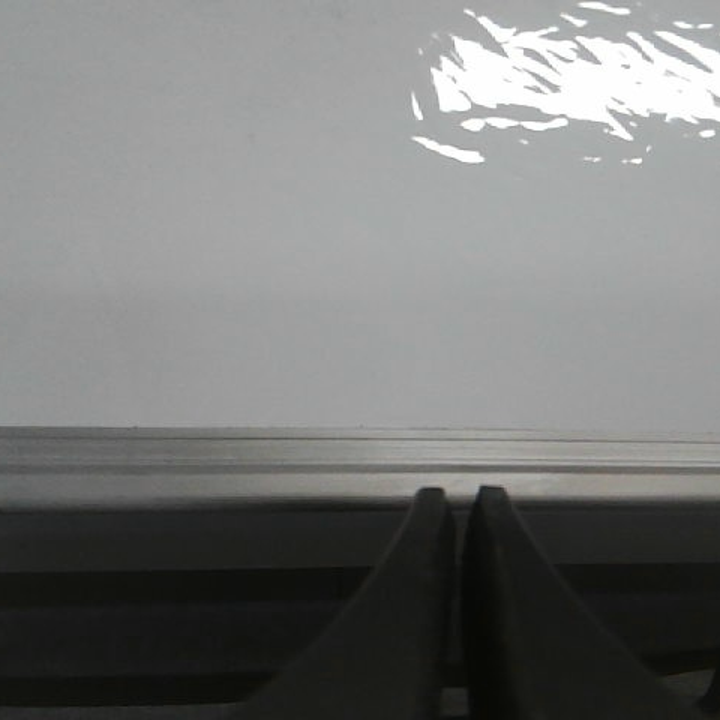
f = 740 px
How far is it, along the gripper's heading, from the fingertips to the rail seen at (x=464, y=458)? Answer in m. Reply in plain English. Close to 0.065 m.
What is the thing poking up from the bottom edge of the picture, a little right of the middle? It looks like the two dark, tapered fingers of the gripper holding the camera.
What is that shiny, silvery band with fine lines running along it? A metal-looking edge strip
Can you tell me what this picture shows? A close view of a smooth, pale grey surface with a bright glare at the upper right, a metallic strip along its lower edge, and dark gripper fingers in front of shadowy horizontal bands.
